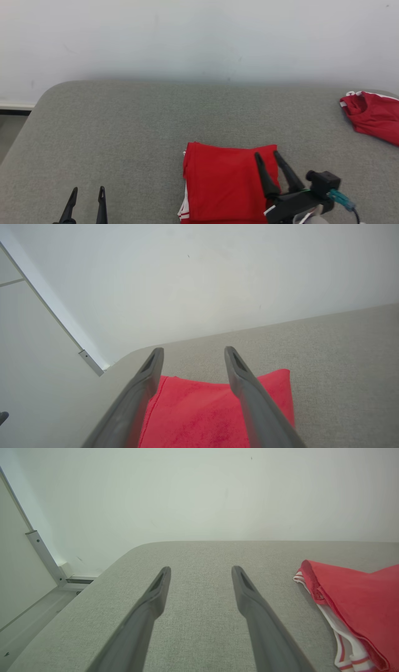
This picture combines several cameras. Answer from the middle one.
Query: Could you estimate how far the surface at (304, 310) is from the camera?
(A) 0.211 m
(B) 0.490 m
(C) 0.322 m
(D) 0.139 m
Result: B
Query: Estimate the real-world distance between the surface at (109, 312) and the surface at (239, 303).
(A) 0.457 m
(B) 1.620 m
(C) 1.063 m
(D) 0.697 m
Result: D
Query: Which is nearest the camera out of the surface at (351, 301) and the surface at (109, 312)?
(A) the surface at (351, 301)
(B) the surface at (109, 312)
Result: A
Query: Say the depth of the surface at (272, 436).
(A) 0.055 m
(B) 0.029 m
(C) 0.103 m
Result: A
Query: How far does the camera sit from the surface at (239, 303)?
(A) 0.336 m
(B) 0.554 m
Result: B
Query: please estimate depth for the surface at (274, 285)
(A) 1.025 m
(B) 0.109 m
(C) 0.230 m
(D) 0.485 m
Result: D
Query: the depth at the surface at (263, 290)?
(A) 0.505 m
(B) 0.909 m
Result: A
